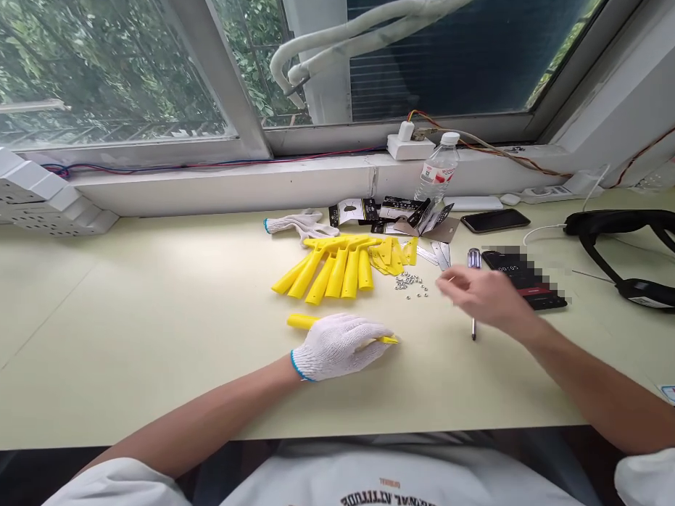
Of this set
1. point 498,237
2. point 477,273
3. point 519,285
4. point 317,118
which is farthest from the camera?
point 317,118

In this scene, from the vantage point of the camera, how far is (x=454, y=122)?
22.82 inches

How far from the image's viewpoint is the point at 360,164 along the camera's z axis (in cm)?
54.0

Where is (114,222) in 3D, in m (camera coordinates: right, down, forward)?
(-0.617, -0.111, 0.668)

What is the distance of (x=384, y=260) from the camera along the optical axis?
19.16 inches

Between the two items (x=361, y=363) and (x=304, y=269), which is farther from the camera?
(x=304, y=269)

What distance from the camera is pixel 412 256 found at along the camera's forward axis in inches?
19.34

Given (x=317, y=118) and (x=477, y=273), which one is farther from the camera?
(x=317, y=118)

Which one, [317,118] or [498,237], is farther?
[317,118]

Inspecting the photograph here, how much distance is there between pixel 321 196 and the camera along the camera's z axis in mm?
598

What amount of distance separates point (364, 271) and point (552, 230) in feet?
1.503

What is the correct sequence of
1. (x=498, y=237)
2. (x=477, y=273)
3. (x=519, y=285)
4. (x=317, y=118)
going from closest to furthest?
(x=477, y=273) → (x=519, y=285) → (x=498, y=237) → (x=317, y=118)

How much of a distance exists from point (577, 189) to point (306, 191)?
0.687 metres

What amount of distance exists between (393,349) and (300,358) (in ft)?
0.491

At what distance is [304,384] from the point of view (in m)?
0.314

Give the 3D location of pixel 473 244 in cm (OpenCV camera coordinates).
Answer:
(30.3, -2.6, 49.7)

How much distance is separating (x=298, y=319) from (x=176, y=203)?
0.531 m

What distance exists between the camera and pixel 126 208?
63.4 cm

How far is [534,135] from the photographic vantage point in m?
0.564

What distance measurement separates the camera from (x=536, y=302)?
39.1 centimetres

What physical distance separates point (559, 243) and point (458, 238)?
200mm

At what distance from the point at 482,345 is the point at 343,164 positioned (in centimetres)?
55.3

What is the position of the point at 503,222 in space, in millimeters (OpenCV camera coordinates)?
(616, -151, 824)
